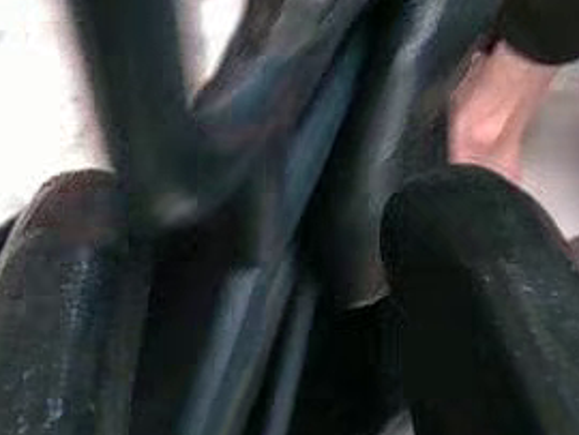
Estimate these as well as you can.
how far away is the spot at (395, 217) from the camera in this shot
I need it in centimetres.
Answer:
Around 9.4 centimetres.
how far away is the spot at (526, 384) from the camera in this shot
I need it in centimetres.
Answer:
About 6.7 centimetres.
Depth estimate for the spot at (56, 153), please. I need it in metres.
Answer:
Depth: 1.060 metres.
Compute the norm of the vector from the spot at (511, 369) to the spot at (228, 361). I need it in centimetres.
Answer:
Around 4.7 centimetres.
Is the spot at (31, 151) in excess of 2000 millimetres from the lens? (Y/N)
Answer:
N
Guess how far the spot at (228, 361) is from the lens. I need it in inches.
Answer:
Estimated at 4.2 inches.
